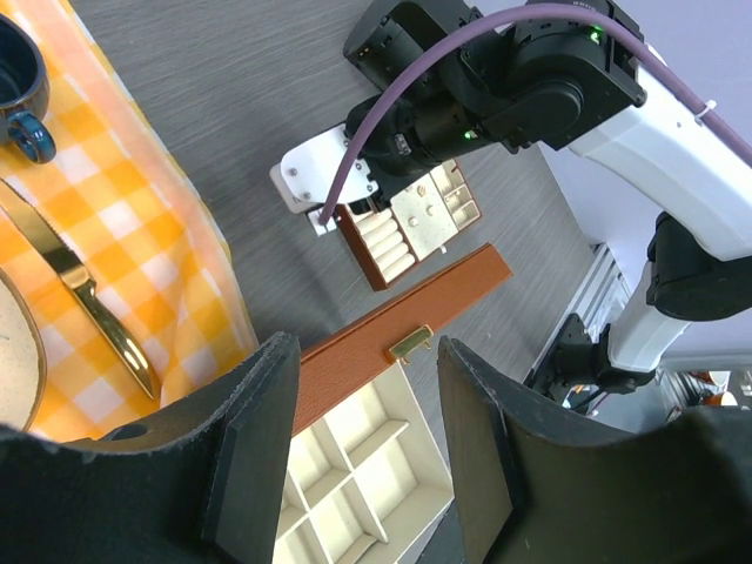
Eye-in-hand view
If the blue cup were pushed sideways toward the image's middle, would it go left or right?
A. left B. right

B. right

To slide the blue cup to the horizontal centre of the photo, which way should it move, left or right?
A. left B. right

B. right

